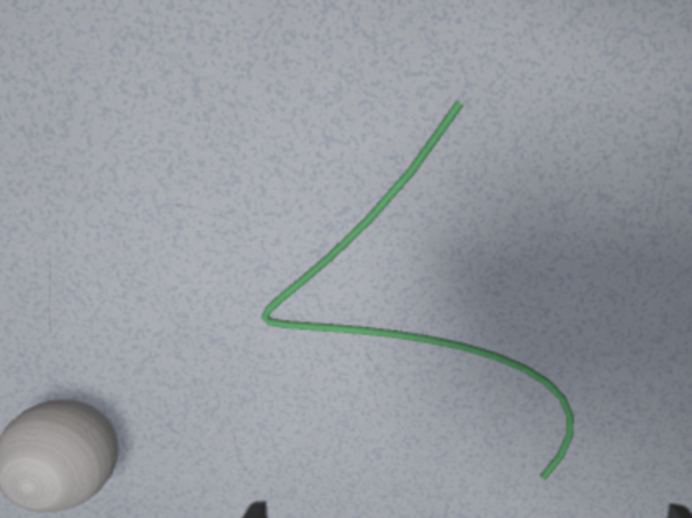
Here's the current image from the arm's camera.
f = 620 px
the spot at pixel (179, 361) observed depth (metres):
0.411
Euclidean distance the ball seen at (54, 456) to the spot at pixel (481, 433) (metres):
0.257
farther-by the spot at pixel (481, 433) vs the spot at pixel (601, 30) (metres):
0.073
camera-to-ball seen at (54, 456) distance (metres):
0.368
